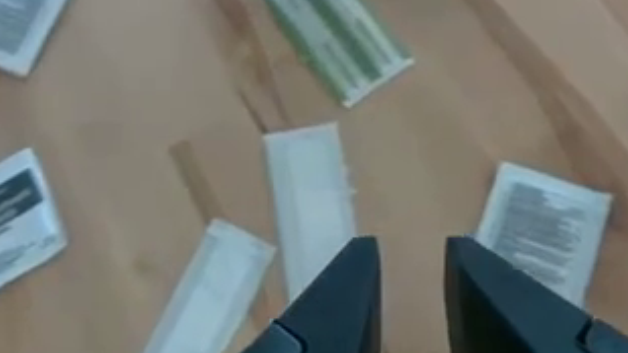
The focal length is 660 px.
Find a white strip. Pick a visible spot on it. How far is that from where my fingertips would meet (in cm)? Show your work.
Where the fingertips would meet: at (427, 272), depth ~ 10.9 cm
White strip: at (215, 293), depth ~ 29.9 cm
Forward = object depth - fingertip depth = 29.9 - 10.9 = 19.0 cm
Right of the fingertips ~ -7.8 cm
Down from the fingertips ~ 4.2 cm
Distance = sqrt(forward**2 + right**2 + down**2) = sqrt(19.0**2 + (-7.8)**2 + 4.2**2) = 21.0 cm
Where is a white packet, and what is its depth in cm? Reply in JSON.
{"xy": [5, 216], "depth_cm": 31.5}
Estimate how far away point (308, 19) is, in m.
0.33
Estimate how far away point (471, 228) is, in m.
0.30
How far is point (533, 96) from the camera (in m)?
0.31
